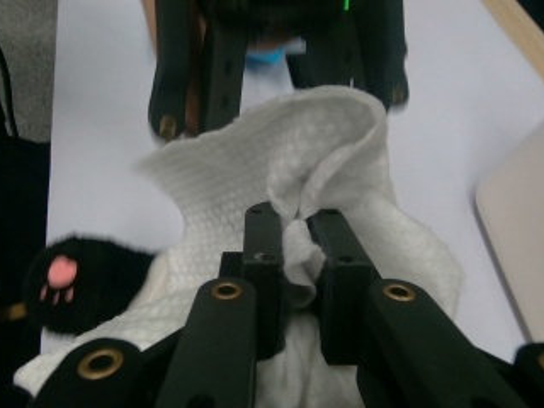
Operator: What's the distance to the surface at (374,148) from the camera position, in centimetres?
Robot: It's about 10 cm away.
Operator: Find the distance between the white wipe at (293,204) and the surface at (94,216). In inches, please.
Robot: About 8 in.
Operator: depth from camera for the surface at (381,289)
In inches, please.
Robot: Its depth is about 3 in.
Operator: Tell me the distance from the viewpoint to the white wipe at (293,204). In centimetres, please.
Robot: It's 10 cm away.
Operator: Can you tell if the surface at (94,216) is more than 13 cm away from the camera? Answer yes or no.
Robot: yes
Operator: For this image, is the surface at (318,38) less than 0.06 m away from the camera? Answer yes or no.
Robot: no
